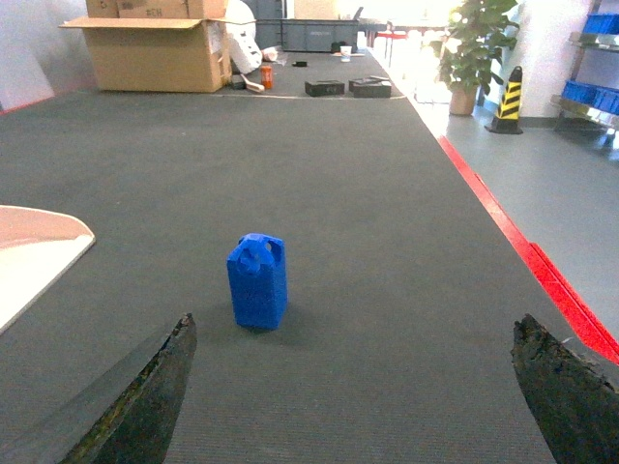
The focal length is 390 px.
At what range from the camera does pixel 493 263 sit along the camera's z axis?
50.6 centimetres

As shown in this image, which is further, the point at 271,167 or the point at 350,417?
the point at 271,167

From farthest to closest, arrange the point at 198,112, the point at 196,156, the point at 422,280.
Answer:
the point at 198,112, the point at 196,156, the point at 422,280

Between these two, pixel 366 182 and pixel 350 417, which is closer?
pixel 350 417

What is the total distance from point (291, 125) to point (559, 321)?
2.812ft

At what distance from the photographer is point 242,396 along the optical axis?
32.5 cm

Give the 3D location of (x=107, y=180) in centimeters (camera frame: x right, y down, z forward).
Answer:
(-40.2, -11.3, 73.9)

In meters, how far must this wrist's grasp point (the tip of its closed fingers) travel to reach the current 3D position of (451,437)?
0.251

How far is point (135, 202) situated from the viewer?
655 millimetres

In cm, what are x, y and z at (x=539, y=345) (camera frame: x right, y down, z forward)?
(5.1, 2.5, 8.9)

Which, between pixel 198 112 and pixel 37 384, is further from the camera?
pixel 198 112

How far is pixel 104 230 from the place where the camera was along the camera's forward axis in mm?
571

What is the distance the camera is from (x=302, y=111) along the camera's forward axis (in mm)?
1220

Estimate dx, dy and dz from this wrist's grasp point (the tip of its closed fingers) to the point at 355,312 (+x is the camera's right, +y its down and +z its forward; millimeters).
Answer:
(32, 56, 316)

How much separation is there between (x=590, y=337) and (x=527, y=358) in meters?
0.367

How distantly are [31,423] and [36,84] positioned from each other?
149.8 cm

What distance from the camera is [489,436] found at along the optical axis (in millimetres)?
296

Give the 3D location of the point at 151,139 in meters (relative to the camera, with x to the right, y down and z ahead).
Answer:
(-0.417, -0.250, 0.967)

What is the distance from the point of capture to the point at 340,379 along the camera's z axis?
0.341 meters

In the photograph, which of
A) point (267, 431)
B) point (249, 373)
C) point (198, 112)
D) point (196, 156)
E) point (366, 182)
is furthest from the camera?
point (198, 112)

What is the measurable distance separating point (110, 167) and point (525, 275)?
2.558 ft

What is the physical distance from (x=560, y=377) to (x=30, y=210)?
64.0 cm

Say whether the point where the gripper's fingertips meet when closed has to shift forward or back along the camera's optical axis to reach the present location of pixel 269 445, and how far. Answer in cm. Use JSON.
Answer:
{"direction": "forward", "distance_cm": 18.9}

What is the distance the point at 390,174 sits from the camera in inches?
30.81

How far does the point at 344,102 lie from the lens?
1336mm

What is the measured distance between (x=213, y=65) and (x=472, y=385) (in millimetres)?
1464

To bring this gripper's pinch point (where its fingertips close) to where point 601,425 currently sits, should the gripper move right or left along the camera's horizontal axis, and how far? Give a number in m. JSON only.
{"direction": "right", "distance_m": 0.044}
